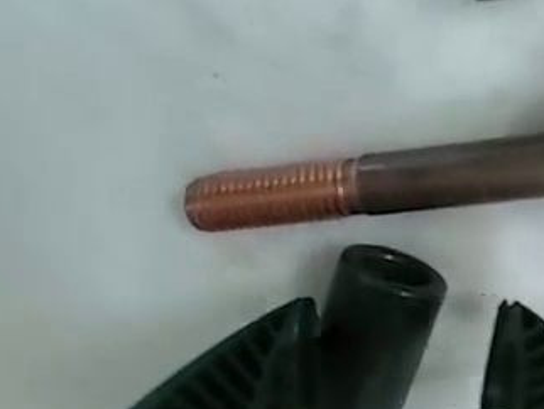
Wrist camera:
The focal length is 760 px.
Which of these is closer to the viewer: the surface at 391,169 or the surface at 105,242?
the surface at 391,169
Estimate the camera's range to the short black sleeve at 365,377.
4.8 in
What's the z-distance of the copper bolt at 433,174 from the camera?
4.7 in
